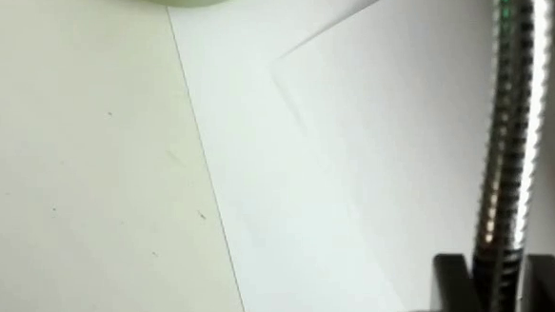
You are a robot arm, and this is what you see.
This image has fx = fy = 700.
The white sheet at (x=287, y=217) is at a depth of 488 mm.
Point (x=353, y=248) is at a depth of 517 mm.
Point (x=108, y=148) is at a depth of 430 mm.
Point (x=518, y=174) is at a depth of 146 mm.
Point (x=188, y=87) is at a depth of 437 mm.
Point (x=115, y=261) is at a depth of 451 mm.
